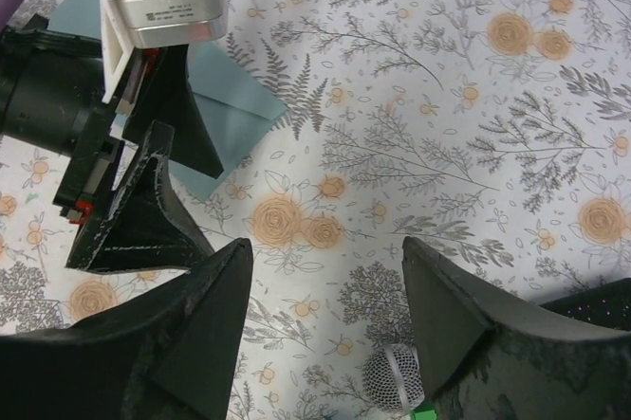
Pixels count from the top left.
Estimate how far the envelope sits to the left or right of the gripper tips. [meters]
Left 0.075 m.
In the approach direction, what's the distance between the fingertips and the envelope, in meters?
0.208 m.
